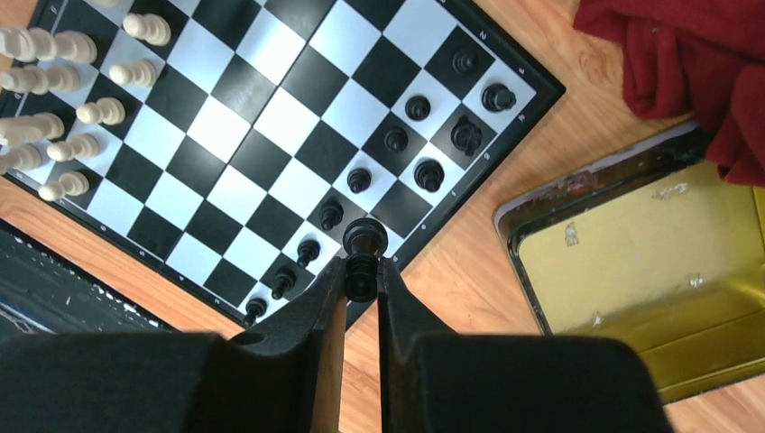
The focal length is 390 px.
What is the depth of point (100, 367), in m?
0.031
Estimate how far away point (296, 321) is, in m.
0.083
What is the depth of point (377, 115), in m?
0.245
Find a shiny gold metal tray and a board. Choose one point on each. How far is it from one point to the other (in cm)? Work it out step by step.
Shiny gold metal tray: pixel (633, 239), depth ~ 28.3 cm
Board: pixel (269, 112), depth ~ 24.7 cm
Gap in the image plane ~ 27.0 cm
Depth gap = 28.3 - 24.7 = 3.6 cm
Distance = sqrt(gap in the image plane**2 + depth gap**2) = sqrt(27.0**2 + 3.6**2) = 27.2 cm
